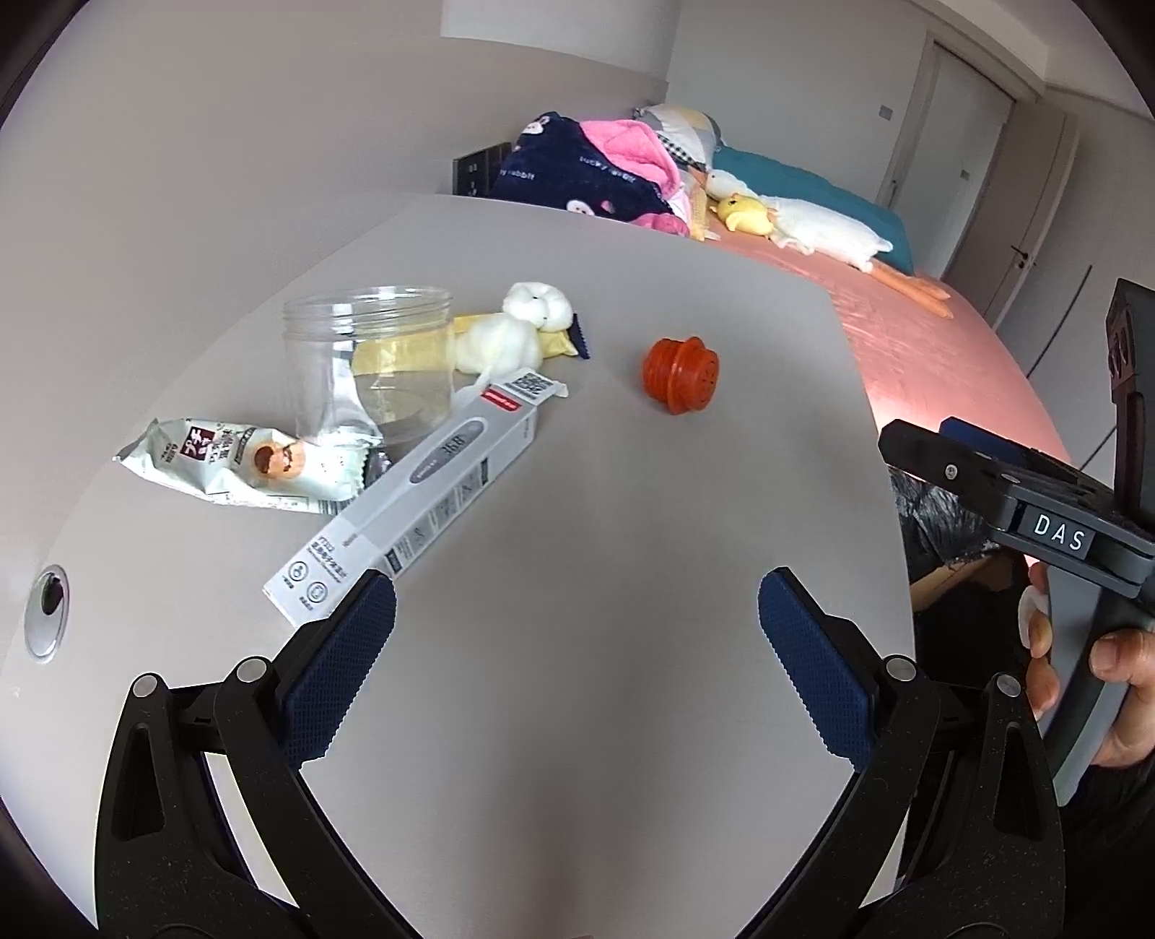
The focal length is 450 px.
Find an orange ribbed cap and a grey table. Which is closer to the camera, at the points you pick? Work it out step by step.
Orange ribbed cap: at (681, 376), depth ≈ 22.6 cm
Grey table: at (577, 578), depth ≈ 18.1 cm
Comparison: 18.1 < 22.6
Answer: grey table
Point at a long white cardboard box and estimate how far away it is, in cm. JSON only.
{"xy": [426, 499], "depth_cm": 16.5}
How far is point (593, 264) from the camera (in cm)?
36.5
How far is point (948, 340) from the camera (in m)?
1.119
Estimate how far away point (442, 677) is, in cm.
14.7
